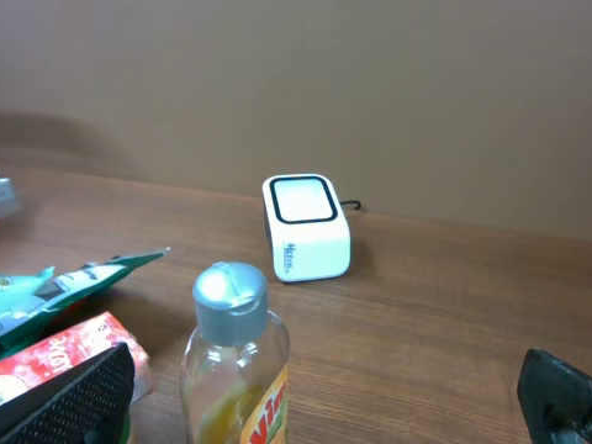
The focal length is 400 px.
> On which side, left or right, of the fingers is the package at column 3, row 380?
Left.
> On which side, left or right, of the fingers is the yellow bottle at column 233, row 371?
Left.
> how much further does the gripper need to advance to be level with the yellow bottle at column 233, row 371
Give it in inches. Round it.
Something like 2 inches.
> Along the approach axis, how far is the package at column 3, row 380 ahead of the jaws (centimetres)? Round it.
The package at column 3, row 380: 6 centimetres.
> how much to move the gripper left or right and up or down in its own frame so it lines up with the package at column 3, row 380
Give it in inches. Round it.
Shift 6 inches to the left and 3 inches down.
